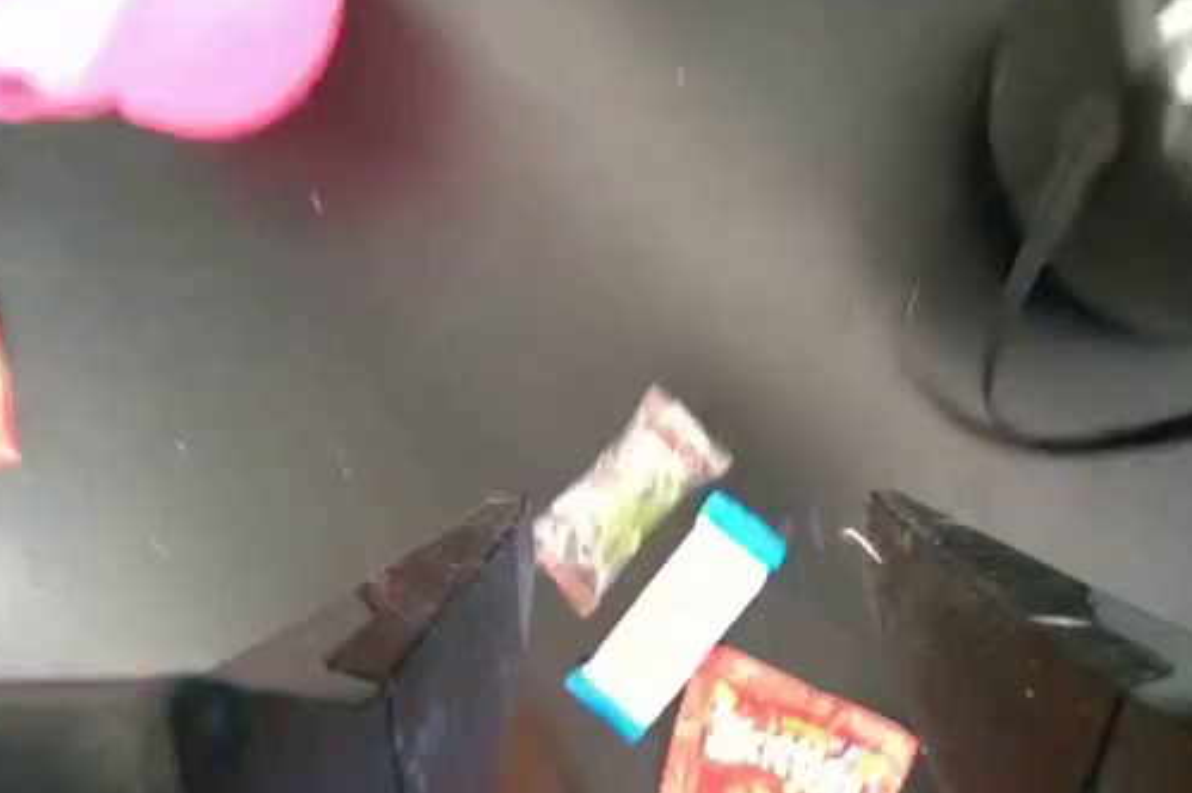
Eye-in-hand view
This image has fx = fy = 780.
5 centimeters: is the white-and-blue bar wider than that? no
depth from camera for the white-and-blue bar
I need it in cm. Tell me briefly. Depth: 27.9 centimeters.
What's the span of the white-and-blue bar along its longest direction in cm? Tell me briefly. Around 9.5 centimeters long.
